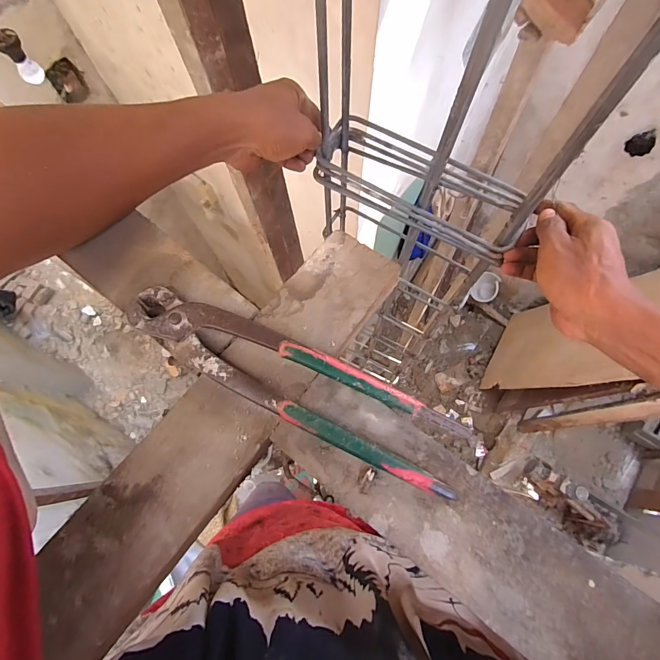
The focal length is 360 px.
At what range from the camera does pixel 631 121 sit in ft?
5.554

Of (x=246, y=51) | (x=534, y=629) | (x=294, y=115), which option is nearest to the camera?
(x=534, y=629)

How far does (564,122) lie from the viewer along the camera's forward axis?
57.5cm

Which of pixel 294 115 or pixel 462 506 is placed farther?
pixel 294 115

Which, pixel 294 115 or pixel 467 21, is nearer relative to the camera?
pixel 294 115

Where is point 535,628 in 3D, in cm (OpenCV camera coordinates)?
(9.9, 14.5, 17.5)

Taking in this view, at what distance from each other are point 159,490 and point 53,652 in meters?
0.082

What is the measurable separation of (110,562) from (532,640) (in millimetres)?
216

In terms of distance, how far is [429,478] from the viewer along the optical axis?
195 millimetres

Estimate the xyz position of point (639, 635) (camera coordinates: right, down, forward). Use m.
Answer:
(0.146, 0.144, 0.170)

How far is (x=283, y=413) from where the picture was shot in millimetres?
206

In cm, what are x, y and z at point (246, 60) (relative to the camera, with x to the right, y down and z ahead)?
(-13.7, -43.8, 58.8)

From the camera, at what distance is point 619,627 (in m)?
0.172

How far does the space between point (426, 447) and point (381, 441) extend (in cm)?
2.6

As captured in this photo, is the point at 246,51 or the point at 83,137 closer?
the point at 83,137

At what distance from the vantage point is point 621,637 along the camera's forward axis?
17.1 centimetres

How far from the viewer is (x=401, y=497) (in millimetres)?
200

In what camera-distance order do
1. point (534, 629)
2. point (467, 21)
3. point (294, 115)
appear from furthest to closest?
point (467, 21) → point (294, 115) → point (534, 629)

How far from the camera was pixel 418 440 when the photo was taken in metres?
0.211

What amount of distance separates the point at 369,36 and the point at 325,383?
69.6 cm

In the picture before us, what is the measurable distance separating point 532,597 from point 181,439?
204mm

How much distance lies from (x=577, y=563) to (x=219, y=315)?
235mm

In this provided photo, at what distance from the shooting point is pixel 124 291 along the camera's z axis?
24.1 centimetres
